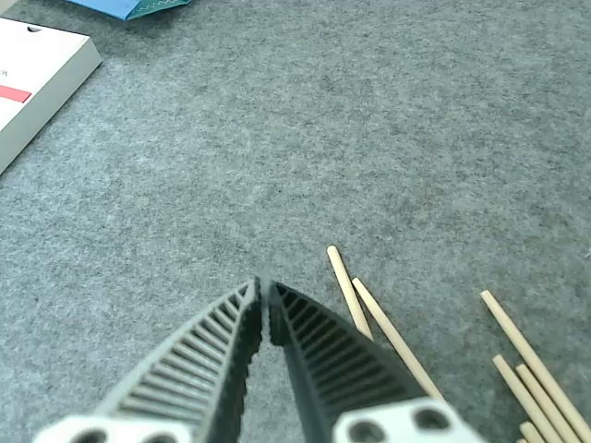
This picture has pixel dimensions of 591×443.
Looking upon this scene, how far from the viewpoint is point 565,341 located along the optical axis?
0.653 ft

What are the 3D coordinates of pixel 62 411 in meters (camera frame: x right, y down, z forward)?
(-0.111, 0.091, 0.200)

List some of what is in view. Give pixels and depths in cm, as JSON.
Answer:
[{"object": "white box", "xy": [37, 65], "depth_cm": 30.3}]

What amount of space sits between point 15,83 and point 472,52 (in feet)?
1.08

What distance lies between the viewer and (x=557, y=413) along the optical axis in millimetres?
181

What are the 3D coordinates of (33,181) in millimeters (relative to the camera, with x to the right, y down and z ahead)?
(-171, -27, 276)

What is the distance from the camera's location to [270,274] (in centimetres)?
22.8

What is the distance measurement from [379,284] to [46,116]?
259mm

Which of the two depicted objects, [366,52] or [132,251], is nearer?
[132,251]

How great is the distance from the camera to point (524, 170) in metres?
0.25

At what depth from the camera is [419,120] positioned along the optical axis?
279mm

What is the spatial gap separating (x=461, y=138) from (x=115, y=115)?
23.9cm

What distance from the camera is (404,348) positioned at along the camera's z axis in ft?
0.66

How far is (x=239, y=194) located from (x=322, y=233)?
59 mm

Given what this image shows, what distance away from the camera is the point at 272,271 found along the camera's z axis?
0.23m

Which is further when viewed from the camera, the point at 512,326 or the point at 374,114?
the point at 374,114

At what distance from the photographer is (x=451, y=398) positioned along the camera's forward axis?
190mm

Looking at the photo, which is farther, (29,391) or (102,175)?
(102,175)
